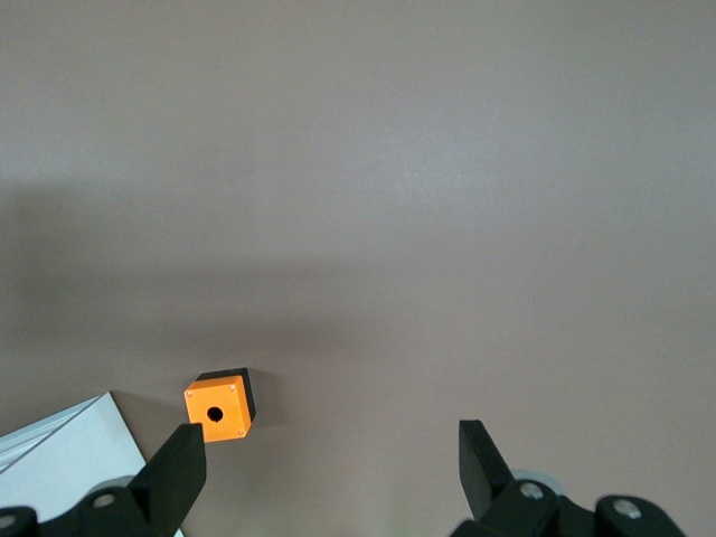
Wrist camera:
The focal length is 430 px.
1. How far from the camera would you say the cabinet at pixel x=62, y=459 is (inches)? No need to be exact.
I'd say 20 in.
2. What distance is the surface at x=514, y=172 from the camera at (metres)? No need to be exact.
It's roughly 0.60 m from the lens.
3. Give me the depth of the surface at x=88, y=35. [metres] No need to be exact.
I'd estimate 0.57 m.
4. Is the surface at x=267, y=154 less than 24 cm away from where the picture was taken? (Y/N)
N
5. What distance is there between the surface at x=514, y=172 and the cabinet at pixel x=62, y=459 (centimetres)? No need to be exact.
That's roughly 68 cm.
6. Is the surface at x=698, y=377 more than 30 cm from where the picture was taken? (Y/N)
Y
